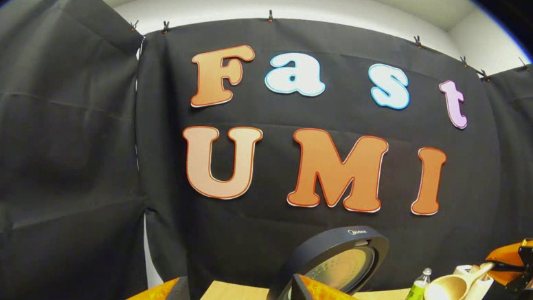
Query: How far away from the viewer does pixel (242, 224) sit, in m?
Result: 0.804 m
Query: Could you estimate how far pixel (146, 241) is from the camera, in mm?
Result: 841 mm
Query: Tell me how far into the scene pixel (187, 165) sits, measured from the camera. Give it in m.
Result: 0.849 m
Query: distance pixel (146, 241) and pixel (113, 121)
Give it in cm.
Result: 65.7 cm
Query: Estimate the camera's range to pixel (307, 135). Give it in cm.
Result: 78.8 cm
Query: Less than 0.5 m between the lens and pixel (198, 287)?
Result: No
